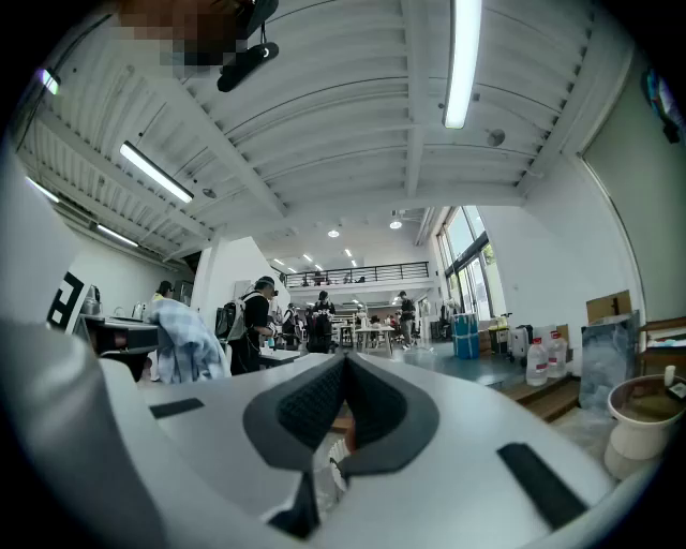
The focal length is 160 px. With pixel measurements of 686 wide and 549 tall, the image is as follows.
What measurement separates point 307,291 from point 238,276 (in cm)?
294.3

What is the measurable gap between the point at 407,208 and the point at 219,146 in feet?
8.070

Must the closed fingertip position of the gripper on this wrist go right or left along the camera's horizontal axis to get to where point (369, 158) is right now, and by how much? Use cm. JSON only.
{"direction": "right", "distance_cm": 28.1}

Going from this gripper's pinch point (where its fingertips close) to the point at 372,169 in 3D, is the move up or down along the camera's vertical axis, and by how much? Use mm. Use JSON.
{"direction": "up", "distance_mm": 1387}

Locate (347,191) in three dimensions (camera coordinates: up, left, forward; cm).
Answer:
(121.3, -2.2, 221.6)

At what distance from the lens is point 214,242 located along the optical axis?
270.7 cm

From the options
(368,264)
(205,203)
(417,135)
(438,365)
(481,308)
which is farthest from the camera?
(368,264)

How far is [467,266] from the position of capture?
179.01 inches

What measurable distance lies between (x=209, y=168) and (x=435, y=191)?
3.074 m

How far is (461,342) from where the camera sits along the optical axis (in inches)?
110.13

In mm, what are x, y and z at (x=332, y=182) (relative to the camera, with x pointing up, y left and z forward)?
(1256, 185, 2046)

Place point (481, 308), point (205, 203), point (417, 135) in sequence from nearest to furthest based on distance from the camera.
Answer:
point (417, 135)
point (205, 203)
point (481, 308)

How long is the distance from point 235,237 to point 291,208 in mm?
1384

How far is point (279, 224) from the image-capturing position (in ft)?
8.231

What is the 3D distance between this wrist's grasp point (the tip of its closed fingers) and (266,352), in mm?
2133

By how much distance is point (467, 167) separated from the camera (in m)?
1.625

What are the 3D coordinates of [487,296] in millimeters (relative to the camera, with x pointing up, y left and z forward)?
(-589, -3749, 3501)

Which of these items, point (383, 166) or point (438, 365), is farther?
point (438, 365)

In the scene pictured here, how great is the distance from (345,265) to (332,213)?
4.189 m

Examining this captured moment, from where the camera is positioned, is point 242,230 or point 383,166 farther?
point 242,230

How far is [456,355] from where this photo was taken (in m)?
2.985

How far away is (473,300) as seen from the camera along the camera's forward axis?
13.893ft

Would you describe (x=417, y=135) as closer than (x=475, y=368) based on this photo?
Yes

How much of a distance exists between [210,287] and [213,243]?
91.6cm

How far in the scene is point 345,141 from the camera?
146.9cm

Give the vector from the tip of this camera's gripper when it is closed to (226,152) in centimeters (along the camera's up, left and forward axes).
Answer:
(135.8, 127.5, 115.0)

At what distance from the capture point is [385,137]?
1.416 m
